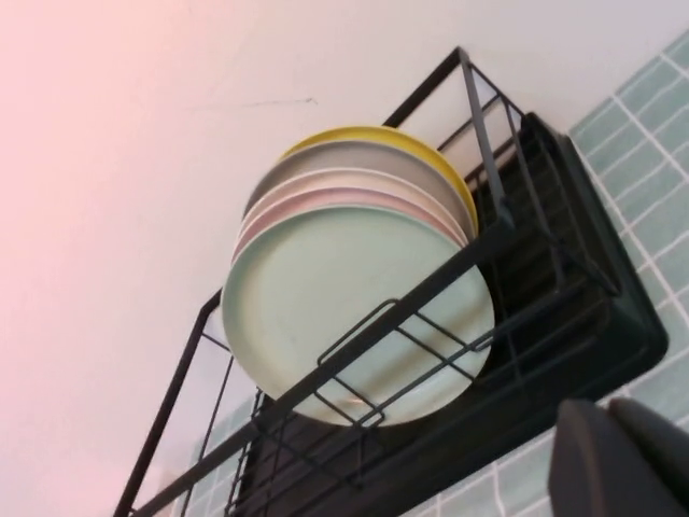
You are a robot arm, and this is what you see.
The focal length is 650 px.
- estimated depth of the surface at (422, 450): 42.7 centimetres
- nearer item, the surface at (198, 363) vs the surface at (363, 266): The surface at (363, 266)
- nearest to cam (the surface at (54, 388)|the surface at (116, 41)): The surface at (116, 41)
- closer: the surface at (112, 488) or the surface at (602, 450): The surface at (602, 450)
